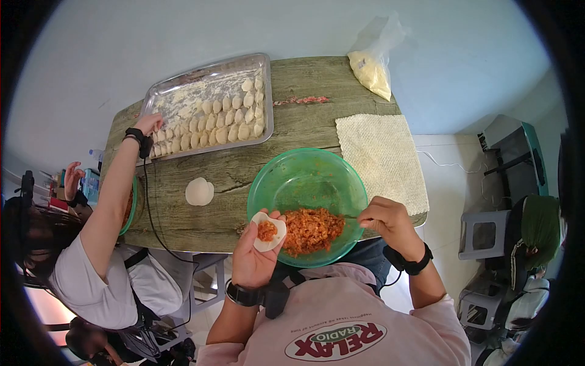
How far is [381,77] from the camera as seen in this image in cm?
46.7

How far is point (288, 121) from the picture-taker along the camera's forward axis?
0.49 meters

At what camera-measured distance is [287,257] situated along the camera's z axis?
1.100 feet

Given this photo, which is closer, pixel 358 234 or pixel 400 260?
pixel 400 260

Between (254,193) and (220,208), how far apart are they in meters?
0.13

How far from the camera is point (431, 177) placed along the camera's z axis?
57.00 inches

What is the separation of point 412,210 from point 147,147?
29.35 inches

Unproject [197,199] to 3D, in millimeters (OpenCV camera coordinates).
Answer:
(-239, 62, 448)

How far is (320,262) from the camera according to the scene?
0.32m

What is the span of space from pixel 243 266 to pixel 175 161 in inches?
15.58

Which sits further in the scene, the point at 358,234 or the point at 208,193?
the point at 208,193

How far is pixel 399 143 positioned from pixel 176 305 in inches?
35.98

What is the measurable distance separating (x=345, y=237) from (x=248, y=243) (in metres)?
0.20

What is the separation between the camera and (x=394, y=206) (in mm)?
256

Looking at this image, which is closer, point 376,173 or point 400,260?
point 400,260

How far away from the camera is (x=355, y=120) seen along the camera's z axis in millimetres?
465

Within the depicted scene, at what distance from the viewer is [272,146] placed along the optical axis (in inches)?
18.69

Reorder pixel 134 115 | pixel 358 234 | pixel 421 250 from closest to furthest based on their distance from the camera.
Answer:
pixel 421 250
pixel 358 234
pixel 134 115

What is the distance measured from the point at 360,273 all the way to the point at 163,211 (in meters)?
0.58

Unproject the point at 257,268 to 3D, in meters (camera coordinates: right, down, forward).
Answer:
(-0.052, 0.156, 0.283)

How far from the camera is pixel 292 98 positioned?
509 mm

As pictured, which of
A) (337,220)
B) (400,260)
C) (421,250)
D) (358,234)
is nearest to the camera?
(421,250)

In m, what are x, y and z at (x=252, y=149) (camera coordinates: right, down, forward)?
(-0.094, -0.068, 0.475)
